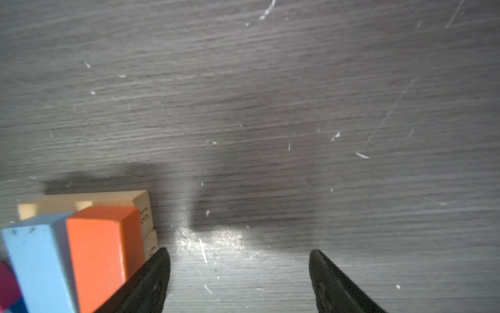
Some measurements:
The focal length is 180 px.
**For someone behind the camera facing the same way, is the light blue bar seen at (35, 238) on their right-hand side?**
No.

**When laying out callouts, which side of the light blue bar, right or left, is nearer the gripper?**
Right.

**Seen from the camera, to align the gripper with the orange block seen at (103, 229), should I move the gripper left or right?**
Left.

